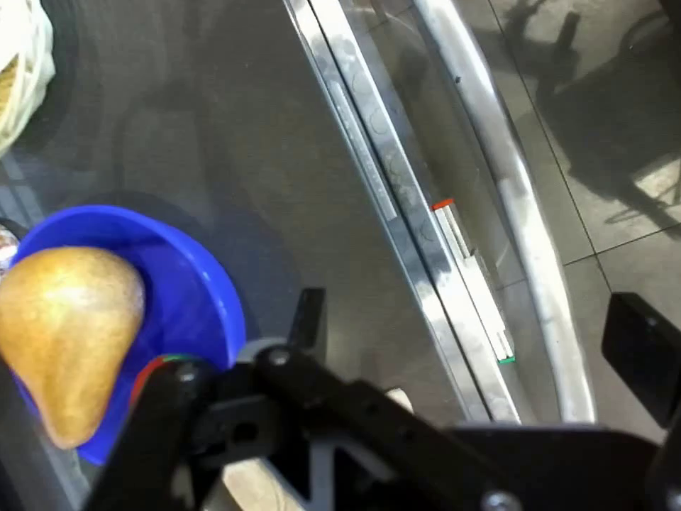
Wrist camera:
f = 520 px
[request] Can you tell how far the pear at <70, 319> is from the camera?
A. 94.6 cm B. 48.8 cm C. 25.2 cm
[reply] C.
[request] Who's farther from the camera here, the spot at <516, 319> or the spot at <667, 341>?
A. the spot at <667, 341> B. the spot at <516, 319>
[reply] B.
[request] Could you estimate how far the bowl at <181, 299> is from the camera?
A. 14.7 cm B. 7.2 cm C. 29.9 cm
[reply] C.
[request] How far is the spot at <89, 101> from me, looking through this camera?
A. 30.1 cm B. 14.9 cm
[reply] A.
